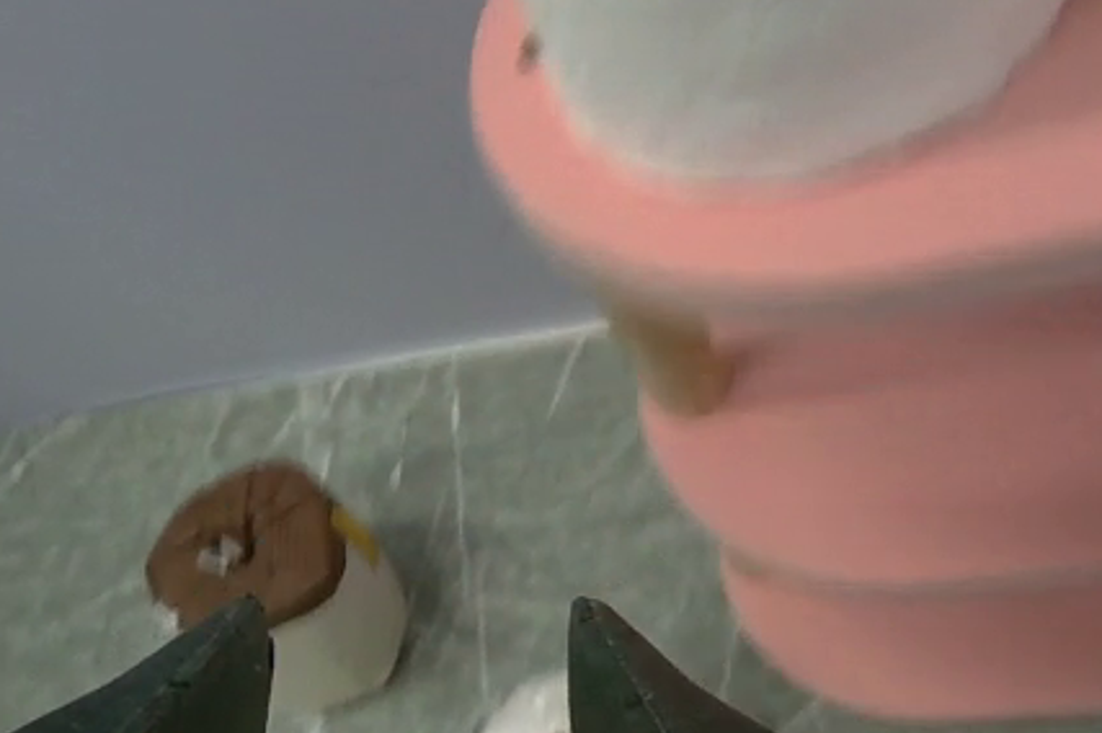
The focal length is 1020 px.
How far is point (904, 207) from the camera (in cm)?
18.9
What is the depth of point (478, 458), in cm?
65.1
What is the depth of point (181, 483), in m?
0.755
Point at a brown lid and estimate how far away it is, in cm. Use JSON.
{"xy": [256, 535], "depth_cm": 55.3}
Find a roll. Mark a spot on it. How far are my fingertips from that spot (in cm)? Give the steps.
Where the fingertips would meet: at (414, 623), depth ≈ 14.9 cm
Roll: at (772, 32), depth ≈ 17.3 cm
Forward = object depth - fingertip depth = 17.3 - 14.9 = 2.4 cm
Right of the fingertips ≈ 6.1 cm
Down from the fingertips ≈ -9.8 cm
Distance = √(forward² + right² + down²) = √(2.4² + 6.1² + (-9.8)²) = 11.8 cm
